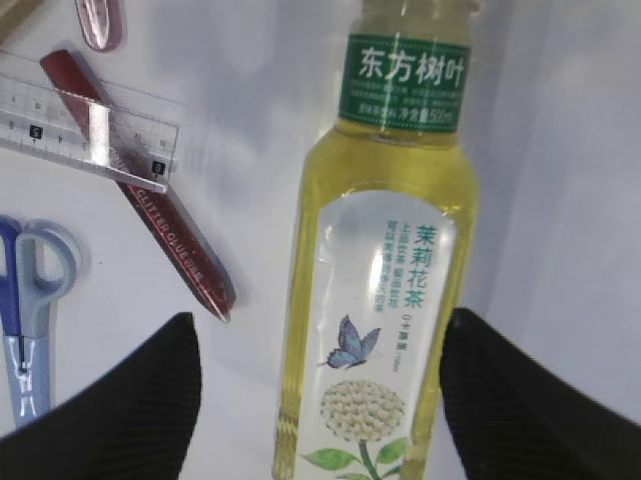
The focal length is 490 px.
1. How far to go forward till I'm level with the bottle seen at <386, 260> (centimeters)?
I'd say 3.4 cm.
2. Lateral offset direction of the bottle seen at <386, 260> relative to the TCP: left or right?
Right, I think.
